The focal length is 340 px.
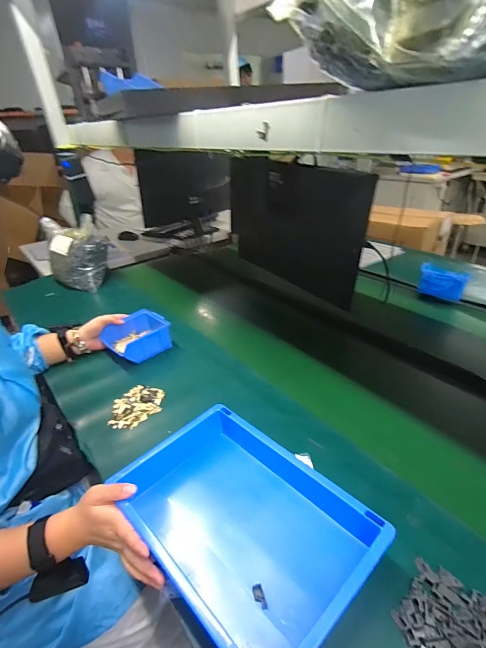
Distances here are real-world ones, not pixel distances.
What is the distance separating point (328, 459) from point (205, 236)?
1.355 meters

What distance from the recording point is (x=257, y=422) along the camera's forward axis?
1.925 feet

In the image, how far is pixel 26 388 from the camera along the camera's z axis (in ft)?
1.896

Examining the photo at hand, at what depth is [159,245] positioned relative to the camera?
1617 millimetres

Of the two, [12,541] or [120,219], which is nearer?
[12,541]

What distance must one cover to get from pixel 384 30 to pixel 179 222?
58.69 inches

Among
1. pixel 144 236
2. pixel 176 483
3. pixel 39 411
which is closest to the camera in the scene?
pixel 176 483

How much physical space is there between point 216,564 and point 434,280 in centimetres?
92.3

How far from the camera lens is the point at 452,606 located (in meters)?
0.330

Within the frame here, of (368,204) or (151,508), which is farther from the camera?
(368,204)

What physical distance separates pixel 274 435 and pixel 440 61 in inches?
19.27

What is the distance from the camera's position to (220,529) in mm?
424

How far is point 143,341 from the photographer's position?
75.6 cm

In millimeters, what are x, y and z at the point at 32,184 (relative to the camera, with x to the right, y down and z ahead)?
(-1406, -900, 2399)

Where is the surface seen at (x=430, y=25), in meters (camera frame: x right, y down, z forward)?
(0.140, -0.219, 0.283)

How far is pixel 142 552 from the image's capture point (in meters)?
0.353

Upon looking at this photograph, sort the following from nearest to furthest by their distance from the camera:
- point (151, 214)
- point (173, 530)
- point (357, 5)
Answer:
point (357, 5) → point (173, 530) → point (151, 214)

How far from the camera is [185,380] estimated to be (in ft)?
2.302

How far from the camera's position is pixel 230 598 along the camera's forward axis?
1.161 ft

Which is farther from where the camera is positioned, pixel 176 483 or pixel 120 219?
pixel 120 219

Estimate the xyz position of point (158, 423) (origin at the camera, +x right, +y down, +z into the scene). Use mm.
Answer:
(-159, 190, 620)

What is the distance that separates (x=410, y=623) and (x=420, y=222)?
150.9 cm

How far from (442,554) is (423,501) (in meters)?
0.071
